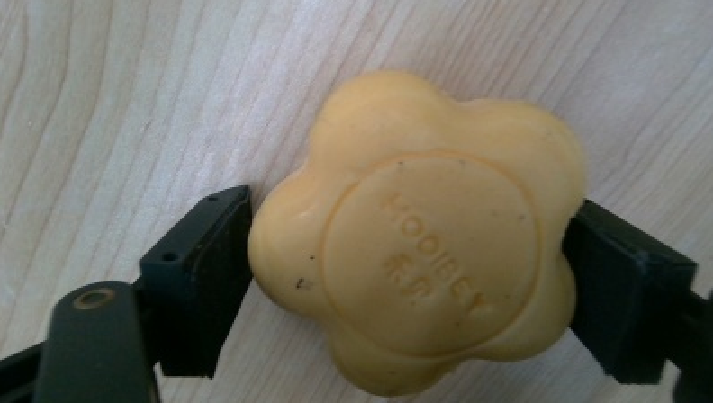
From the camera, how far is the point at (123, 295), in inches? 2.5
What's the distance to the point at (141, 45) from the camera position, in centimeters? 9.0
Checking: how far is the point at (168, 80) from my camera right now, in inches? 3.7
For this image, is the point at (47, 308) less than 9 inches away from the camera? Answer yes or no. yes
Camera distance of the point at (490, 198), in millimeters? 62
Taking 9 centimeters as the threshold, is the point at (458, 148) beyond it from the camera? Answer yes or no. no
